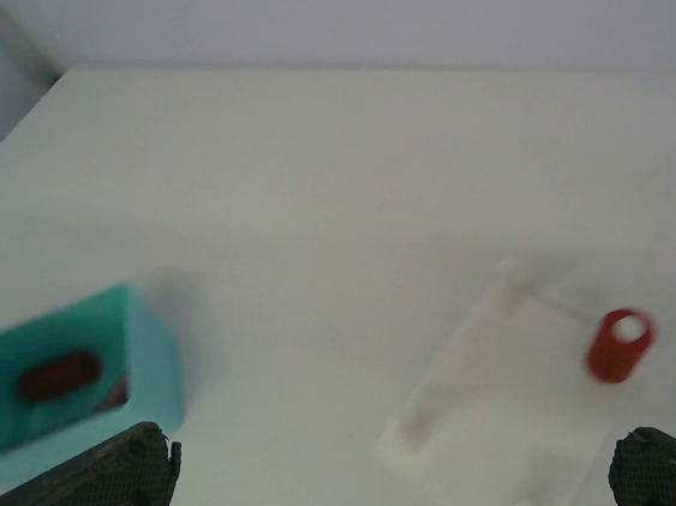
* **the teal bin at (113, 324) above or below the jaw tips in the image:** above
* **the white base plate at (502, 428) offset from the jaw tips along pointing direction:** 17cm
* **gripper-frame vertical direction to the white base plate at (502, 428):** down
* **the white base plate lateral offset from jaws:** right 8cm
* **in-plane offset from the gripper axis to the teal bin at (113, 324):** left 23cm, down 13cm
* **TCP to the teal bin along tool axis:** 27cm
